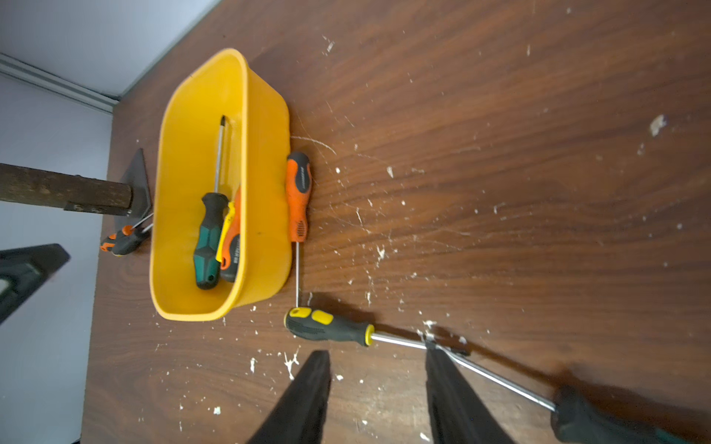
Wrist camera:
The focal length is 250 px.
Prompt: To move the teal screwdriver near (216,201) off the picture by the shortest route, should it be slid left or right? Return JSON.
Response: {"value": "left"}

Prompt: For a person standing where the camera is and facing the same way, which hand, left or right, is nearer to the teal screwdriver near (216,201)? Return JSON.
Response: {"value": "left"}

